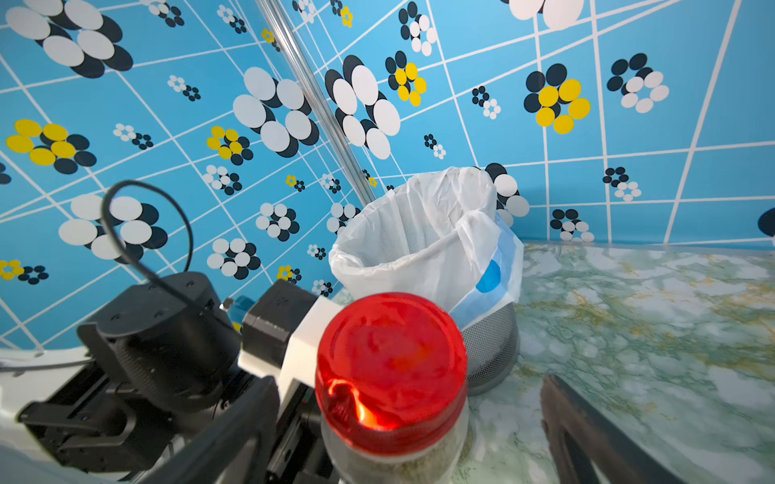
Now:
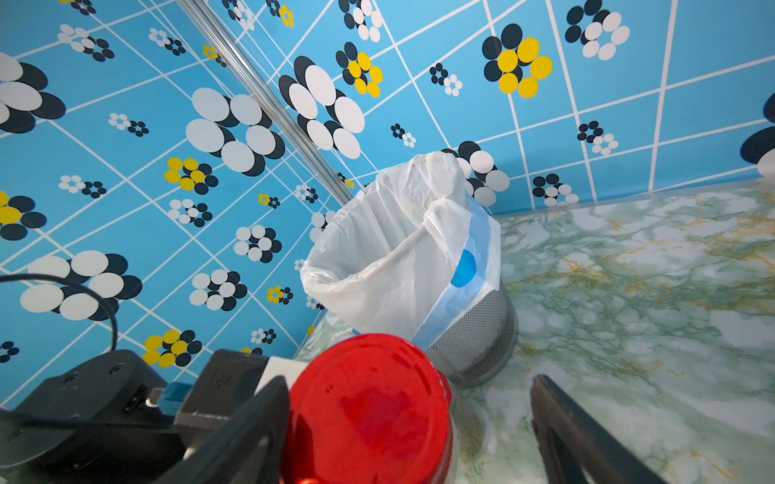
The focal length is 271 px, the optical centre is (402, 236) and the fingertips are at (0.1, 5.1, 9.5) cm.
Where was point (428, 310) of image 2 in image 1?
[449, 309]
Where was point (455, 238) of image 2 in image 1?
[484, 249]
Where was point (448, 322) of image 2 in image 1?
[465, 324]
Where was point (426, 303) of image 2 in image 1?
[445, 303]
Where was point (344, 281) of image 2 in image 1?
[375, 268]
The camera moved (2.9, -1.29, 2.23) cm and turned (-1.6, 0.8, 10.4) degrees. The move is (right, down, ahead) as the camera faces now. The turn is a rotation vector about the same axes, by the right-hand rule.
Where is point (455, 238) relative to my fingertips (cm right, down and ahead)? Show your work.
Match in image 1: (484, 249)
Lens distortion: small
Corrected for the turn = (484, 249) rotated by (1.6, -0.8, -10.4) degrees = (480, 227)
Parallax in x = 480 - 455 = 25 px
Pixels from centre = 480 - 402 = 78 px
Depth = (focal length × move right - pixels from centre × move ahead) / parallax = (271 × 2.9 - 78 × 2.23) / 25 = (785.9 - 173.94) / 25 = 611.96 / 25 = 24.5 cm
Right of the camera = (x - centre x) × depth / focal length = (455 - 402) × 24.5 / 271 = 4.8 cm
Down from the camera = (y - centre y) × depth / focal length = (238 - 236) × 24.5 / 271 = 0.2 cm
Offset = (right, down, depth) - fingertips = (4.8, 0.2, 24.5) - (0.1, 5.1, 9.5) = (4.7, -4.9, 15.0) cm
Between the fingers? no
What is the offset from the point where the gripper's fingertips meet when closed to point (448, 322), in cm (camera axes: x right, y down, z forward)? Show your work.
Match in image 1: (465, 324)
Lens distortion: small, but non-square pixels can throw off triangulation
Estimated depth ≈ 25.3 cm
Right of the camera ≈ 4.3 cm
Down from the camera ≈ 7.5 cm
Offset = (right, down, depth) - fingertips = (4.3, 7.5, 25.3) - (0.1, 5.1, 9.5) = (4.2, 2.4, 15.8) cm
Between the fingers? no
